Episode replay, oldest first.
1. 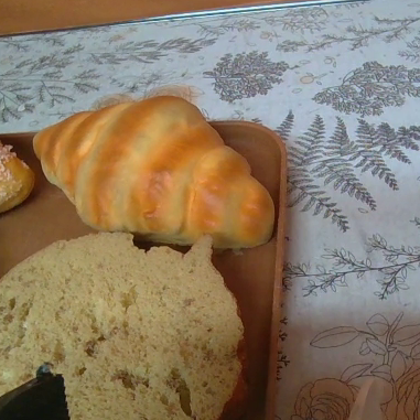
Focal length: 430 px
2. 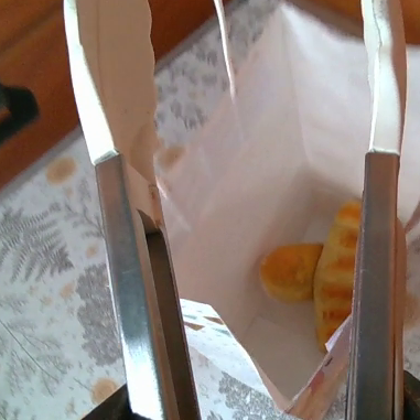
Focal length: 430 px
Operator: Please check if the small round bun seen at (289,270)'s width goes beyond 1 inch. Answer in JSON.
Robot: {"value": true}
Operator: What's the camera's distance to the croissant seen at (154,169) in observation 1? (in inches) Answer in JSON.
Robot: {"value_in": 7.3}
